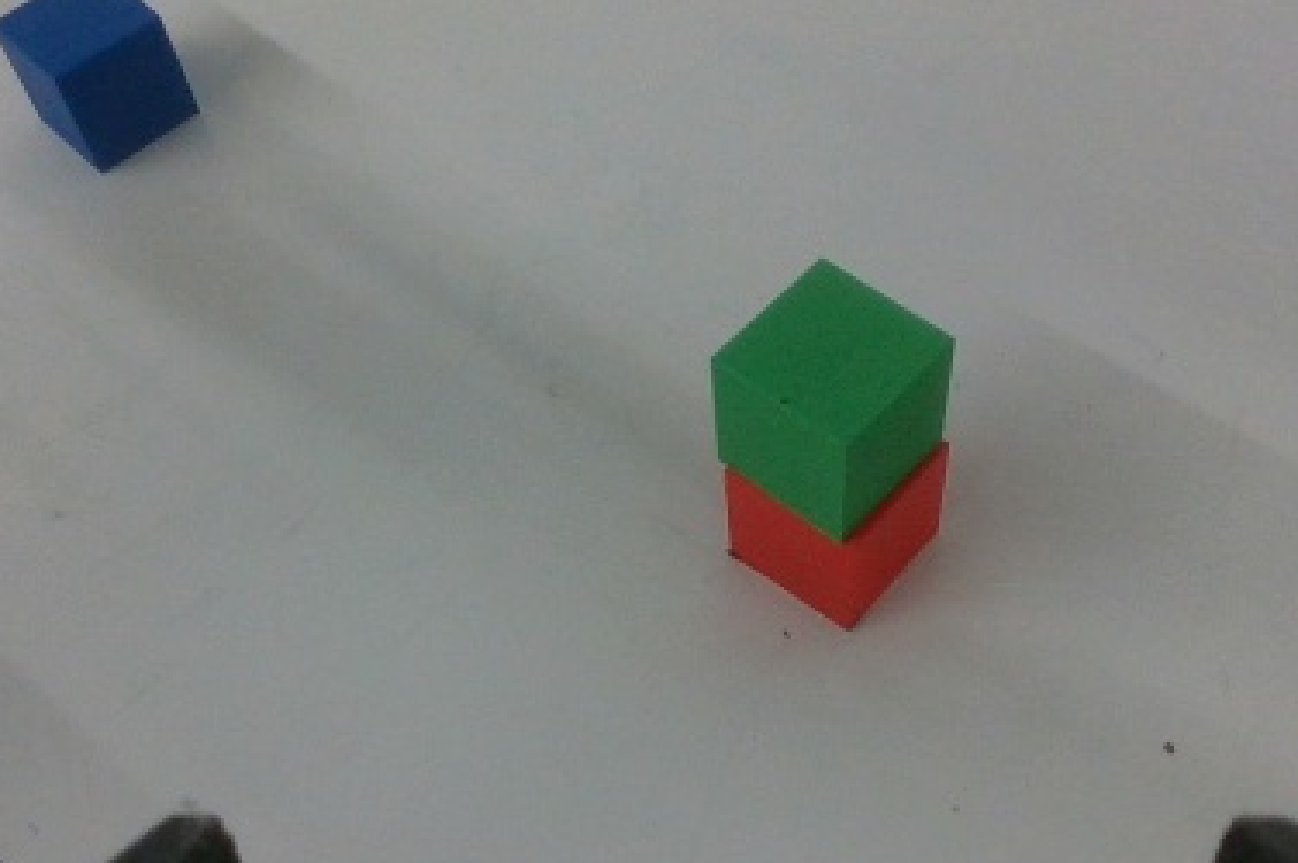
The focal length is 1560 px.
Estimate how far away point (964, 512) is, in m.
0.521
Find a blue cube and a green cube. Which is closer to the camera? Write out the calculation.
Blue cube: pixel (88, 43), depth ≈ 60.6 cm
Green cube: pixel (830, 374), depth ≈ 43.2 cm
Comparison: 43.2 < 60.6
Closer: green cube
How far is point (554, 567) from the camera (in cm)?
52.2
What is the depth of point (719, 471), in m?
0.538
